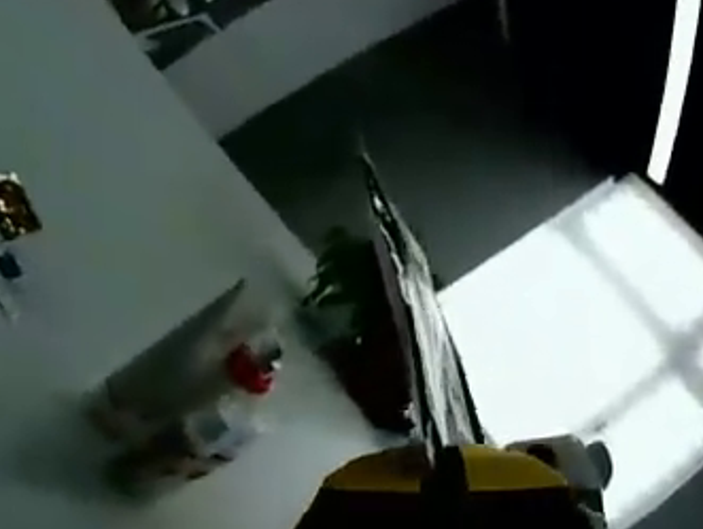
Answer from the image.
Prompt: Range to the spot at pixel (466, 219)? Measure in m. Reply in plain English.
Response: From the look of it, the spot at pixel (466, 219) is 2.81 meters from the camera.

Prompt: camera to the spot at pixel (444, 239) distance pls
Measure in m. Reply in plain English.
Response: The spot at pixel (444, 239) appears at a camera distance of 2.81 meters.

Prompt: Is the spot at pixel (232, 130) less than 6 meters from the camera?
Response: yes

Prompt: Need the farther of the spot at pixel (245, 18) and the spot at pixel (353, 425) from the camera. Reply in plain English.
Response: Of the spot at pixel (245, 18) and the spot at pixel (353, 425), the camera is farther from the spot at pixel (245, 18).

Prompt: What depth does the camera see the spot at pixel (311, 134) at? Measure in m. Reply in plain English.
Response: The estimated depth of the spot at pixel (311, 134) from the camera is 3.50 meters.

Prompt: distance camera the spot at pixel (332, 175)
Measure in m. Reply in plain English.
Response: The spot at pixel (332, 175) has a depth from the camera of 3.30 meters.

